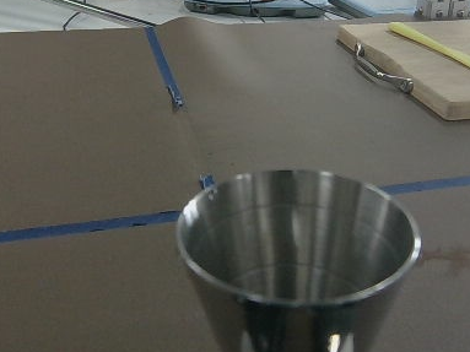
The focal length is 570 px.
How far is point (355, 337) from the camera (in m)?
0.152
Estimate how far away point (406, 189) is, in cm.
37.3
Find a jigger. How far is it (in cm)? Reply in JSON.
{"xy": [297, 256], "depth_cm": 19.3}
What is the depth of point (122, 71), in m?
0.555
